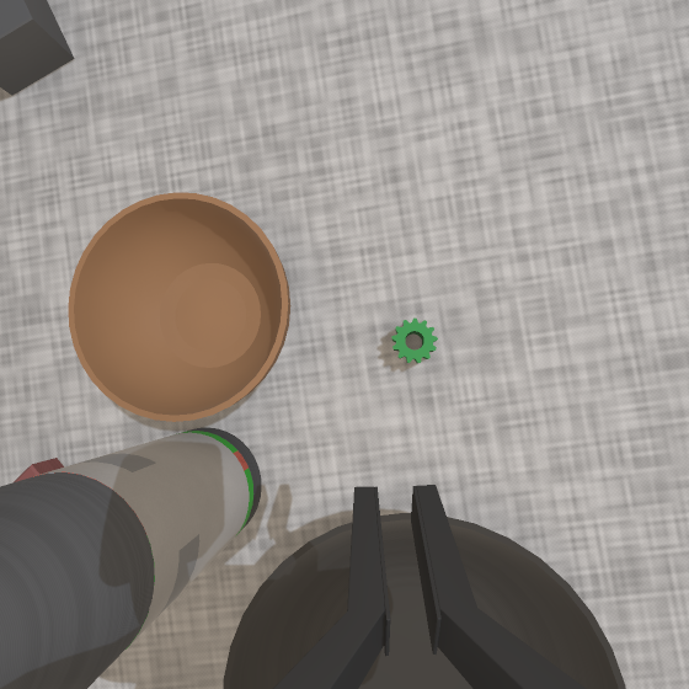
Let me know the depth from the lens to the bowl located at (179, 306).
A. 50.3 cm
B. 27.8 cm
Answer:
B.
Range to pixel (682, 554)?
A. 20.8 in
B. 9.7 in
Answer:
B.
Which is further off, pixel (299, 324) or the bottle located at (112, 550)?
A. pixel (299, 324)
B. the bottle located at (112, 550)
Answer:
A.
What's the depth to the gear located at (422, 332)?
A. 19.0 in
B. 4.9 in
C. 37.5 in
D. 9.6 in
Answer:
D.
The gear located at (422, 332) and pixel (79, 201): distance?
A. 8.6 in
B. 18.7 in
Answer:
A.
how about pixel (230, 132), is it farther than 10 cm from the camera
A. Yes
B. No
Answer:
A.
